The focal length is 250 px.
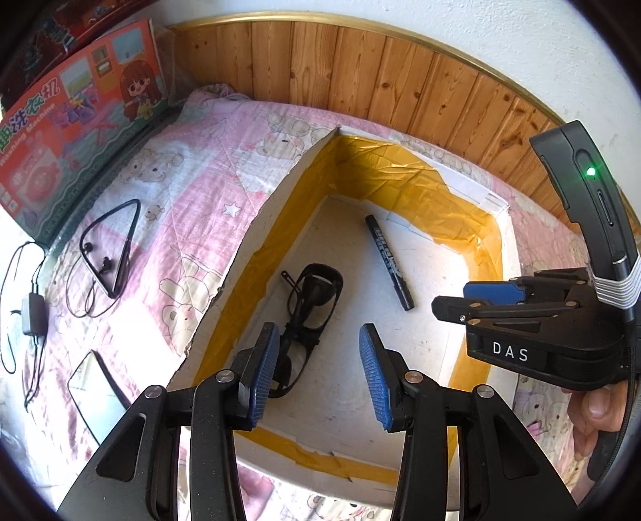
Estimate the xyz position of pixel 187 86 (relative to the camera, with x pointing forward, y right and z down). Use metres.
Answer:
(0.440, -0.327, -0.453)

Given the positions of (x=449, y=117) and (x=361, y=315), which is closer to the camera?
(x=361, y=315)

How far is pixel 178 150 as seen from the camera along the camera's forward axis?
1.228 feet

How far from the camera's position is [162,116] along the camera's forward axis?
0.45m

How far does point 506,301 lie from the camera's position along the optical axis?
14.3 centimetres

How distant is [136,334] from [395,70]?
1.925ft

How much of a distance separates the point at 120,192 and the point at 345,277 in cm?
40.9

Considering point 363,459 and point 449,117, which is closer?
point 363,459

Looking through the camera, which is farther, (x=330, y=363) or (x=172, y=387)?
(x=330, y=363)

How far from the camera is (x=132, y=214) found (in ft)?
0.99

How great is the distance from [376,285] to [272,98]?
0.48m

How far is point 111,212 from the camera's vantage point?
0.993 ft

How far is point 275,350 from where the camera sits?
108mm

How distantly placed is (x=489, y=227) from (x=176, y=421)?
1.103 ft

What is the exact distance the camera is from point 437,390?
6.6 cm

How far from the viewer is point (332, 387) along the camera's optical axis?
0.749 ft

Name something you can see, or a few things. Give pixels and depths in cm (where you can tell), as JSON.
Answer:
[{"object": "toy carton", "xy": [76, 124]}, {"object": "cabled adapter", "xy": [34, 313]}, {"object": "small mirror-like slab", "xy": [96, 397]}, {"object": "pink bear-print cloth", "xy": [176, 192], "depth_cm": 32.7}, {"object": "white foam box", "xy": [257, 229], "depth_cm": 17.9}, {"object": "black marker", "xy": [389, 263], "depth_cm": 28.8}]

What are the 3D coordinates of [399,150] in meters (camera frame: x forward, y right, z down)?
(0.237, 0.089, -0.125)
